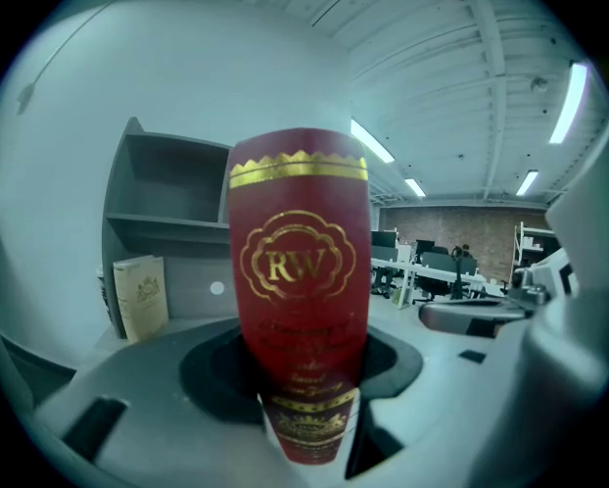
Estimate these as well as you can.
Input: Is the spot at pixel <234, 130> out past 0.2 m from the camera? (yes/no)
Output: Yes.
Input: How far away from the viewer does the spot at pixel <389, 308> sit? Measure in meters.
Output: 2.14 m.
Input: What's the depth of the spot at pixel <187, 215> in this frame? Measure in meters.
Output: 0.39 m.
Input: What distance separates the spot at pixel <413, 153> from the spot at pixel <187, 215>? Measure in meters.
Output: 3.35 m.
